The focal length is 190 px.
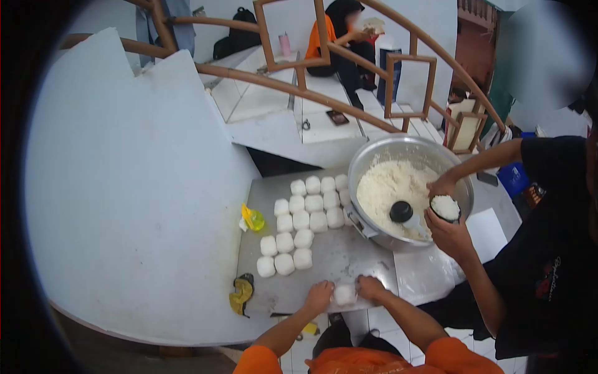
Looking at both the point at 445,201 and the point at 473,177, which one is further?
the point at 473,177

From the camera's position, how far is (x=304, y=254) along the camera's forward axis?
2.359ft

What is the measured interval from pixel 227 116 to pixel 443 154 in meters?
0.960

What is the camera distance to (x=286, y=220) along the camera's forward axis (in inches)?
32.92

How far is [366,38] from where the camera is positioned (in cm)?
114.9

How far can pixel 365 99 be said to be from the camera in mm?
1395

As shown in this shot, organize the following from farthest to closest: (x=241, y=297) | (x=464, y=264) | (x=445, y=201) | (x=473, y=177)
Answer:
1. (x=473, y=177)
2. (x=241, y=297)
3. (x=445, y=201)
4. (x=464, y=264)

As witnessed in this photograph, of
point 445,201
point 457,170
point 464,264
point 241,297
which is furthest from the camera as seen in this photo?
point 241,297

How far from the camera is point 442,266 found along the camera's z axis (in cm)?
60.5

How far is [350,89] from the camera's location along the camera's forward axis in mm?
1307

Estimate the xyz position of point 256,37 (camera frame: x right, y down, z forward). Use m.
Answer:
(-0.402, -0.928, 0.880)

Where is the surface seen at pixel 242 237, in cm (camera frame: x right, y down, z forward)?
(-37.2, 25.0, 84.5)

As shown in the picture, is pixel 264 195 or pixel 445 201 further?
pixel 264 195

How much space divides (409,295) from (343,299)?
0.262 metres

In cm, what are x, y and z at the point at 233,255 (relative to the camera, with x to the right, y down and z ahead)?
(-38.3, 30.5, 73.9)

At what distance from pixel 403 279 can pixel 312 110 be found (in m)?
0.999

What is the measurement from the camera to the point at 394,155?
2.668 feet

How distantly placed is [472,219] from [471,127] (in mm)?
596

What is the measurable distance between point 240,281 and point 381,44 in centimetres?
196.0

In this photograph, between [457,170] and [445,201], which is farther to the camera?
[457,170]

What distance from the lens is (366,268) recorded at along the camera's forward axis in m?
0.691

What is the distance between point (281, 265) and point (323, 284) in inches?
7.41

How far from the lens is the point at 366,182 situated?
2.549ft
